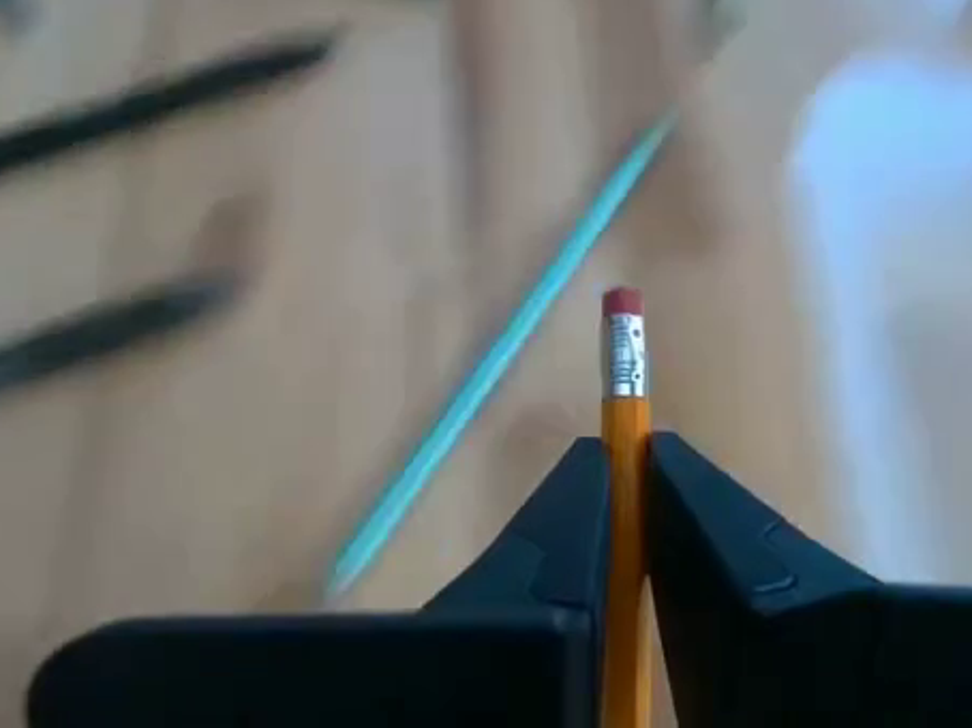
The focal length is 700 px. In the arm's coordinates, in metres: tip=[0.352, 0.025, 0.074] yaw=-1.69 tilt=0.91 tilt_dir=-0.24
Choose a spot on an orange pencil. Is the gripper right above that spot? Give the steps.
Orange pencil: pixel (621, 386)
Going straight down, the gripper lands at: (549, 579)
Gap right in the picture ≈ -0.002 m
Gap up in the picture ≈ 0.010 m
Picture right, in the arm's axes = (cos(yaw), sin(yaw)) = (cos(-1.69), sin(-1.69)) = (-0.119, -0.993)
Picture up, in the arm's axes = (-sin(yaw), cos(yaw)) = (0.993, -0.119)
Move = gap right * picture right + gap up * picture up = -0.002 * (-0.119, -0.993) + 0.010 * (0.993, -0.119) = (0.010, 0.001) m
Goal = tip + move = (0.352, 0.025) + (0.010, 0.001) = (0.362, 0.026) m
Distance to move = sqrt(0.010^2 + 0.001^2) = 0.010 m
Lined up (within 0.02 m)? 0.010 < 0.02, so yes
